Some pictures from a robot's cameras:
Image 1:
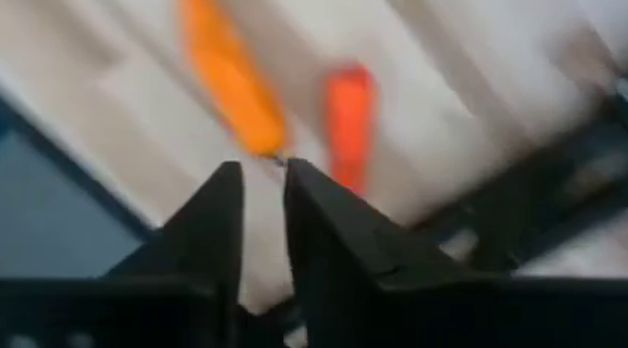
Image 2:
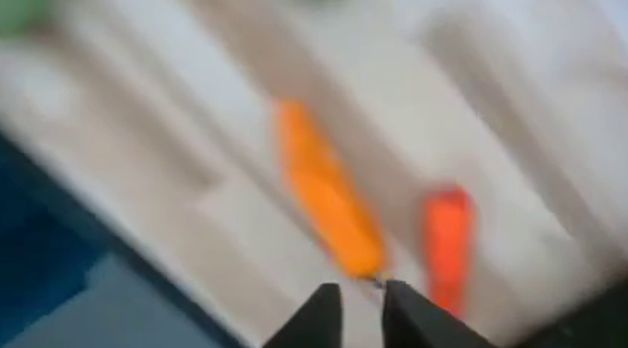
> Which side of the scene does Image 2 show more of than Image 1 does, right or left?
Left.
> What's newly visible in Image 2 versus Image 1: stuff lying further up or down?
Up.
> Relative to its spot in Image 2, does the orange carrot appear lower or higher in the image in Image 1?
Higher.
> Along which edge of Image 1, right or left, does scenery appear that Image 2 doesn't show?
Right.
